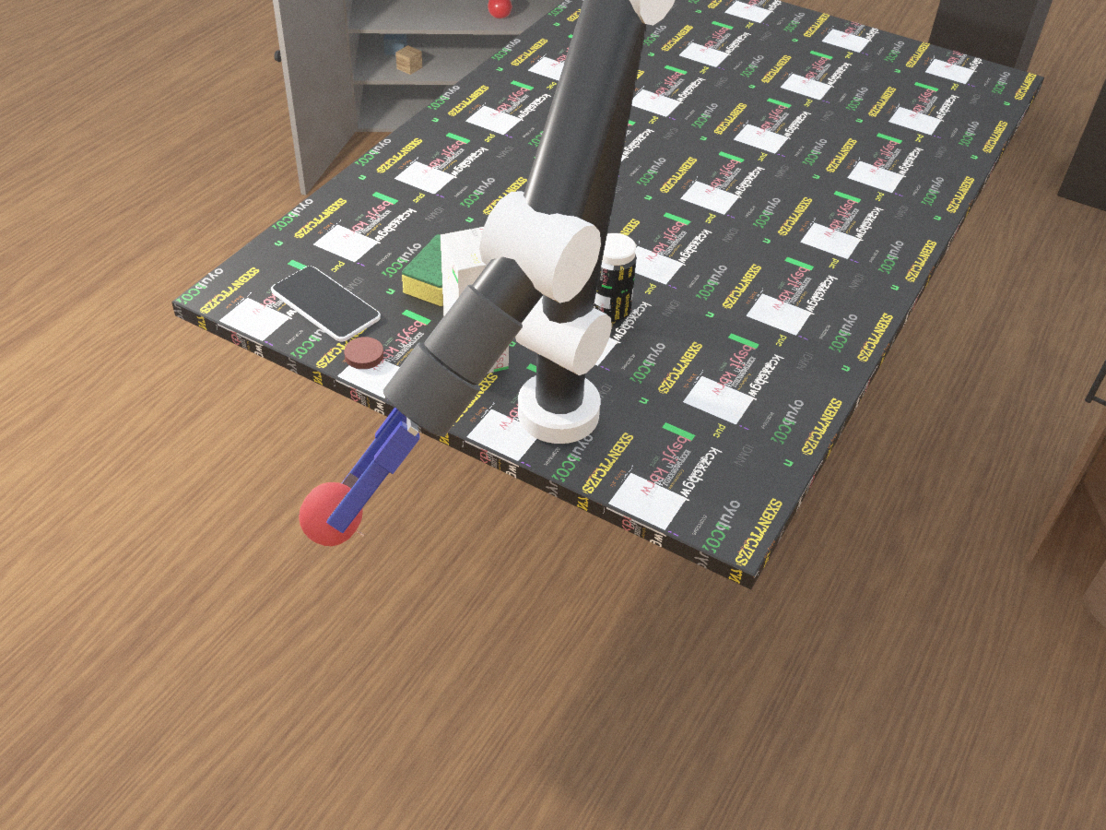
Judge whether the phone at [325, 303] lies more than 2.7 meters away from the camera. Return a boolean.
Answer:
False
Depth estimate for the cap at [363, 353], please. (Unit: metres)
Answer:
1.57 meters.
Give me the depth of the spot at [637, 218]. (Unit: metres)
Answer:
1.83 meters.
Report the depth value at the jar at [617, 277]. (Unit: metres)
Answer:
1.59 meters.
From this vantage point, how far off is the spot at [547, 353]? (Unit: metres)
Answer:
1.39 meters.
